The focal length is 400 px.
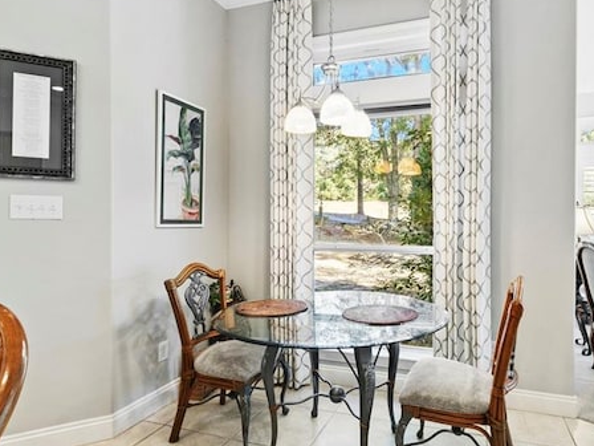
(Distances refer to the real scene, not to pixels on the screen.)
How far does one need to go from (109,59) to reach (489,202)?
2.49 m

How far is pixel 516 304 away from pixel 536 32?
75.9 inches

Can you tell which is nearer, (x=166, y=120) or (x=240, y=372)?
(x=240, y=372)

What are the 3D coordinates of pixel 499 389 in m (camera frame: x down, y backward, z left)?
(0.70, -1.60, -0.85)

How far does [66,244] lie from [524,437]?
9.16 ft

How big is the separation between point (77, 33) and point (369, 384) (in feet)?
8.00

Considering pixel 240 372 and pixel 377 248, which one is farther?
pixel 377 248

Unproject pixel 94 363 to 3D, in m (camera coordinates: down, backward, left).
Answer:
(0.80, -2.47, 1.14)

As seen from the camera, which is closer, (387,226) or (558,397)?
(558,397)

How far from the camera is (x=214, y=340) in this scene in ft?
9.45

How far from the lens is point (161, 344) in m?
2.85

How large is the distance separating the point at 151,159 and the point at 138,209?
0.34 metres

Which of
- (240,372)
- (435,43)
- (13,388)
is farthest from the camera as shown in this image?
(435,43)

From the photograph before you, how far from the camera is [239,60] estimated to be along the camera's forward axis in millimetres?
3427

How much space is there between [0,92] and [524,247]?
3.10 metres

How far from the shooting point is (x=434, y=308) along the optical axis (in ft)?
7.42

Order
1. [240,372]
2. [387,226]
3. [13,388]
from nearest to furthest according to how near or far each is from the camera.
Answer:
1. [13,388]
2. [240,372]
3. [387,226]

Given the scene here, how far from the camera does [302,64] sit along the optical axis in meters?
3.07

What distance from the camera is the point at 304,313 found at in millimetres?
2274

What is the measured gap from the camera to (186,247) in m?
3.06

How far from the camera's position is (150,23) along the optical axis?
274cm

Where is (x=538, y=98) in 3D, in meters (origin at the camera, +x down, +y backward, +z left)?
(-0.80, -2.42, -1.57)

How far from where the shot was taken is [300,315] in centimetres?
225
